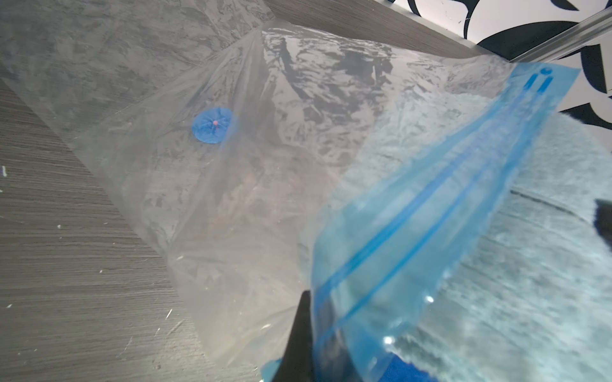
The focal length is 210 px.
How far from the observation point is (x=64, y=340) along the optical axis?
21.1 centimetres

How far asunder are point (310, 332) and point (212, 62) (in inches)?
12.79

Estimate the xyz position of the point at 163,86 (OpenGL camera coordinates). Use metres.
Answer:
(-0.184, 0.113, -0.265)

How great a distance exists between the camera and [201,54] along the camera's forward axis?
0.286 metres

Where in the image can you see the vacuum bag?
(265, 165)

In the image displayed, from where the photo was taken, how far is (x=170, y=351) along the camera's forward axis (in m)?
0.240

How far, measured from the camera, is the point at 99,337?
0.722 feet

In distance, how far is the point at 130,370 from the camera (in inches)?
8.89

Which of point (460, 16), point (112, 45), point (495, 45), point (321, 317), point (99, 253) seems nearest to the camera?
point (321, 317)

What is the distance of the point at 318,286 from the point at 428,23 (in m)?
0.561

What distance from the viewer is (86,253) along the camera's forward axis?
224 mm

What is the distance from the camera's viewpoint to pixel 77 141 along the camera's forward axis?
23.0 cm

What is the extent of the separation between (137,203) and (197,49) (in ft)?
0.650

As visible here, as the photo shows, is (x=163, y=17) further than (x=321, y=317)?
Yes

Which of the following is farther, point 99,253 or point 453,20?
point 453,20

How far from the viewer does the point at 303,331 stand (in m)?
0.070

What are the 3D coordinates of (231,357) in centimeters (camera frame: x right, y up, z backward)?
(-9.7, -19.7, -25.9)
